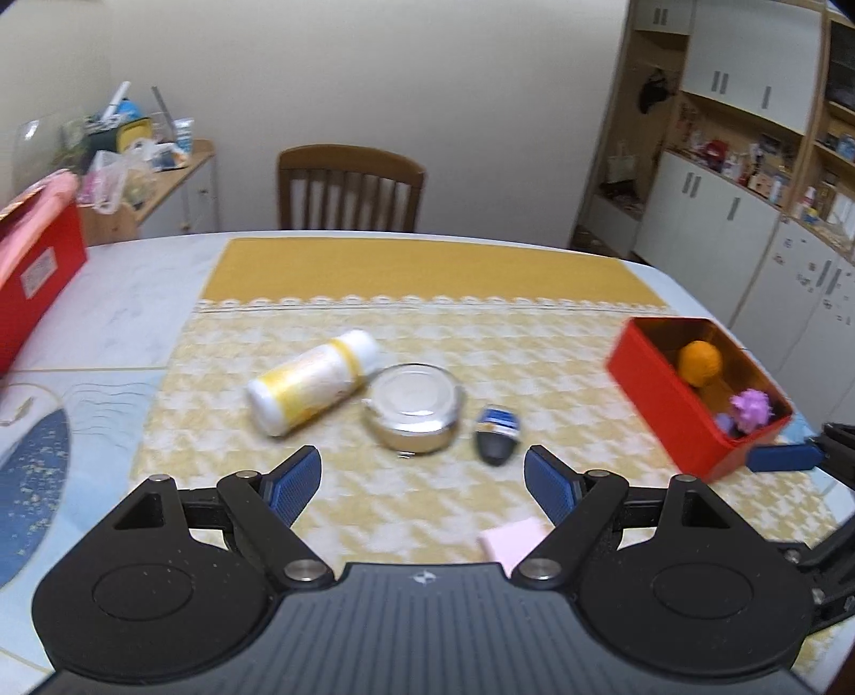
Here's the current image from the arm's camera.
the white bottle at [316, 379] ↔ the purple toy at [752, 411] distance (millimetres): 443
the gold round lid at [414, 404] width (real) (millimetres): 72
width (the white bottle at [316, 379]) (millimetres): 44
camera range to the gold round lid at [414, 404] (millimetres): 298
